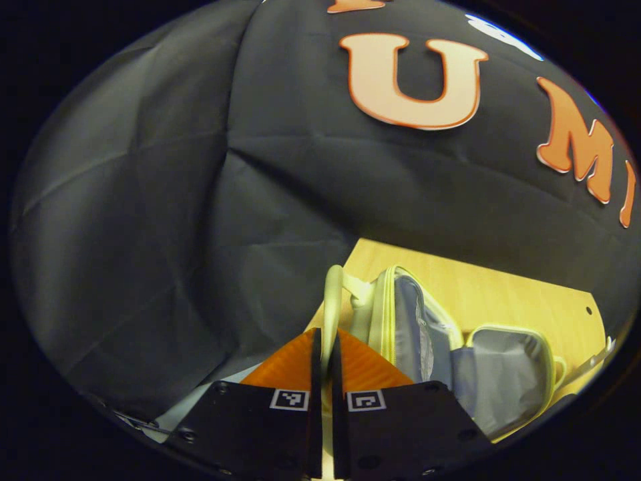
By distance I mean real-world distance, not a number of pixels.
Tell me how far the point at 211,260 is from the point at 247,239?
12.4 cm

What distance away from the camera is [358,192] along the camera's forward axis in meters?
0.45

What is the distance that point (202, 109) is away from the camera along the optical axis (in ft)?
1.14

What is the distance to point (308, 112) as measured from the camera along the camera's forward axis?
35.2cm

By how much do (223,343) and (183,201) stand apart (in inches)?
21.47

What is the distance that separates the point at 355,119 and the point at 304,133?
0.371ft

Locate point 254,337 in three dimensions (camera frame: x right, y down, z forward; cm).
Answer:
(-22.3, 36.4, 60.8)

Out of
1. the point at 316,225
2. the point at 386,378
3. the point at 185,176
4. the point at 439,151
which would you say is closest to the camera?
the point at 386,378

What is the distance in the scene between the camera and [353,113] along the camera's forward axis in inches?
12.88

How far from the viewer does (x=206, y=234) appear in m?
0.48

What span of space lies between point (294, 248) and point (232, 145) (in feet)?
1.10

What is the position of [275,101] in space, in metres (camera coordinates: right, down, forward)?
(-0.098, -0.332, 0.349)

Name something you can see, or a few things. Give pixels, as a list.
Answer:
- lid (414, 328)

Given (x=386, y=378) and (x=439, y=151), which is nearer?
(x=386, y=378)

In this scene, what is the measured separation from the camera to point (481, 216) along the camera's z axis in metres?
0.37

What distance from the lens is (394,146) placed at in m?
0.35

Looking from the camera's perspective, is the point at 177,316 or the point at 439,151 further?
the point at 177,316

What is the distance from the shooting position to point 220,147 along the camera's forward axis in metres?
0.43
